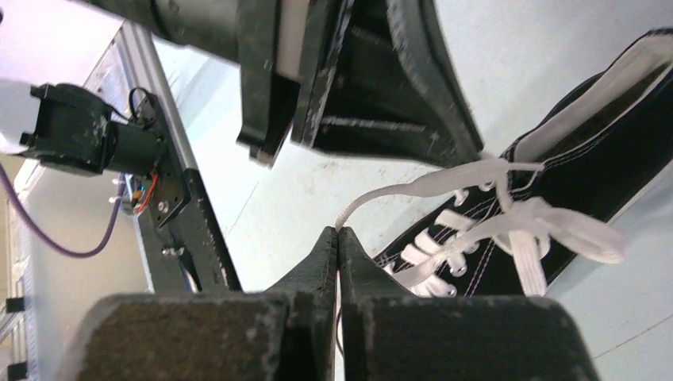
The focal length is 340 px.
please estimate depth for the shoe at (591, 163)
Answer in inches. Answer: 6.7
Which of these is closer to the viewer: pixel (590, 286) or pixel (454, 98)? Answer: pixel (454, 98)
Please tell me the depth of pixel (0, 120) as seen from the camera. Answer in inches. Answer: 11.9
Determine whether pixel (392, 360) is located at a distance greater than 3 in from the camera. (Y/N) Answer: N
